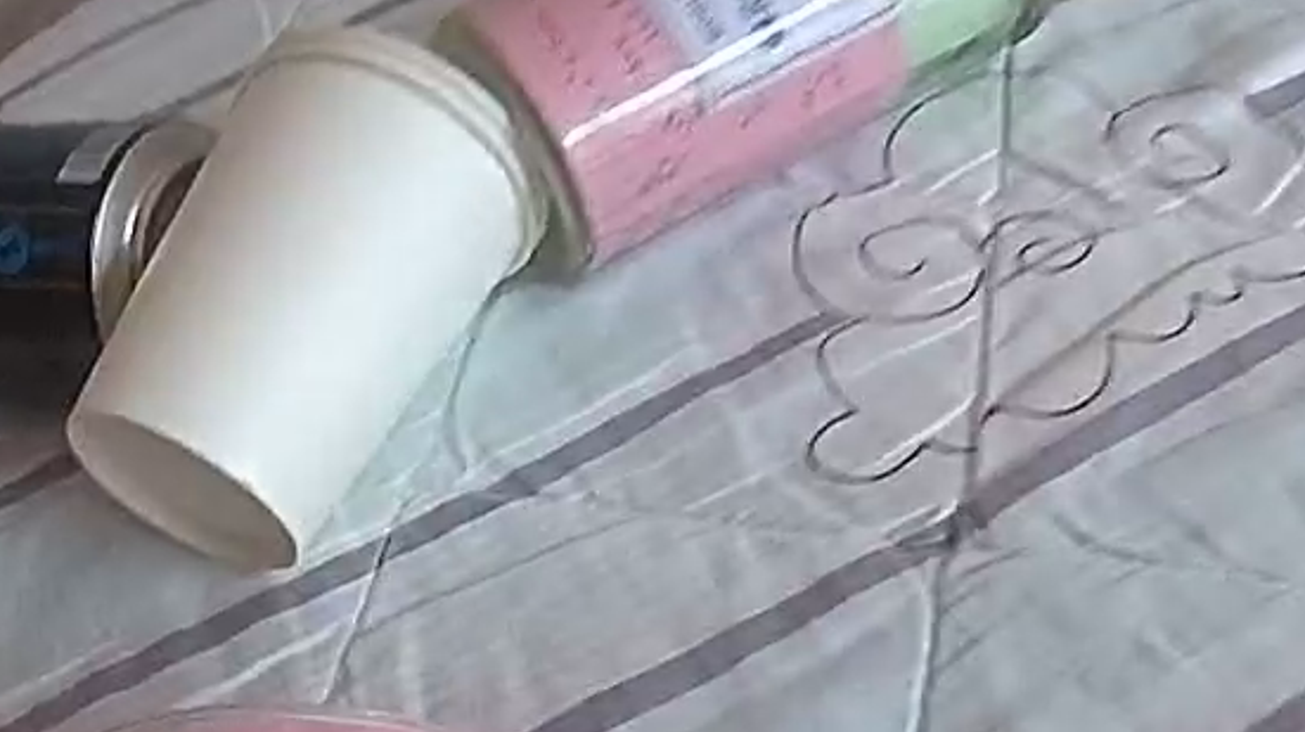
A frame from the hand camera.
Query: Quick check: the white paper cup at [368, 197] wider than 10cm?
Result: No
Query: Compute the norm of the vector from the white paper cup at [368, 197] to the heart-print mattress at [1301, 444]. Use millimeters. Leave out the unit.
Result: 186
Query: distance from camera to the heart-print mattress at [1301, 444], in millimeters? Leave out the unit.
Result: 257
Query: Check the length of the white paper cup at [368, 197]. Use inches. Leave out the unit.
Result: 4.3
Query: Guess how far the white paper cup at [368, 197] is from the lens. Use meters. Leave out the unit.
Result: 0.275
